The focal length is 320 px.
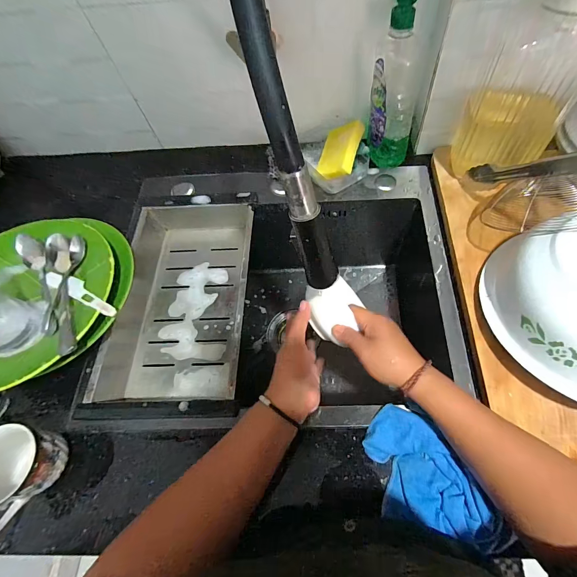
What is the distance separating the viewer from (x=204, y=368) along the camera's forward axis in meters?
0.508

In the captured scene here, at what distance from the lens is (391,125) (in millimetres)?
489

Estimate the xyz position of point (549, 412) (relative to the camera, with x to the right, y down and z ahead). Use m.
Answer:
(0.307, 0.144, 0.348)

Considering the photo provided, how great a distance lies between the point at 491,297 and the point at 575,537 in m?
0.249

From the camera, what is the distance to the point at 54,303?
1.511 feet

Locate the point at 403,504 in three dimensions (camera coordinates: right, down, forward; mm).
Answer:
(128, 235, 345)

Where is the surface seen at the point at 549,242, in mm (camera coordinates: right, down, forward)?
(300, -52, 337)

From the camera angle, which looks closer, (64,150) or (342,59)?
(342,59)

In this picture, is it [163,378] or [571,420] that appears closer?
[571,420]

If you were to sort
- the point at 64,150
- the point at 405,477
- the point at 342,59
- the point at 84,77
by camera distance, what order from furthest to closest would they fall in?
the point at 64,150, the point at 84,77, the point at 342,59, the point at 405,477

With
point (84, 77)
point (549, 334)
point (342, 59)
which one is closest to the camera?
point (549, 334)

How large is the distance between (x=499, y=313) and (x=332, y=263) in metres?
0.233

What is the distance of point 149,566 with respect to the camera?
28.9 centimetres

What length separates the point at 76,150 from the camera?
66.2cm

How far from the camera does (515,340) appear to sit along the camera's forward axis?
35.8cm

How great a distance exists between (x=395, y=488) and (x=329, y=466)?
7.7 cm

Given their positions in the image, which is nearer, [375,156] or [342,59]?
[342,59]

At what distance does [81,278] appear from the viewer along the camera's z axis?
1.562 ft

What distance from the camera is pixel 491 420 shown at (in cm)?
30.1

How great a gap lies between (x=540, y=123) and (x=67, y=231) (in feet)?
2.408

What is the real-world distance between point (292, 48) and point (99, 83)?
0.319 m

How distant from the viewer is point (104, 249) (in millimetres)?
478

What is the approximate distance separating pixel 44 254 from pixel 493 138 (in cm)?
72.2
